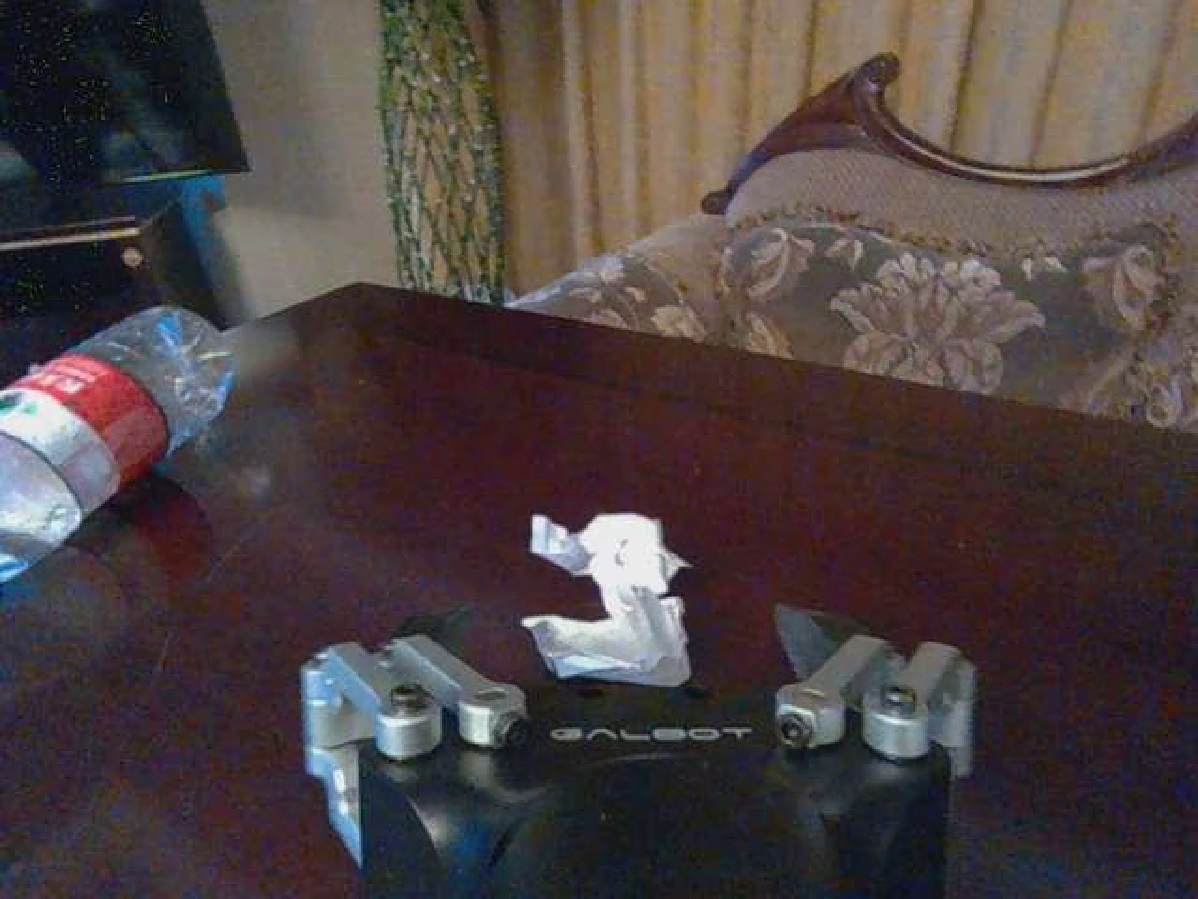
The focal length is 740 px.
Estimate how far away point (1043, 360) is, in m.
1.122
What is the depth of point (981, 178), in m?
1.314
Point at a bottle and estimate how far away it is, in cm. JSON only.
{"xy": [105, 411], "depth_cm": 30.8}
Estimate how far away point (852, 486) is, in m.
0.300
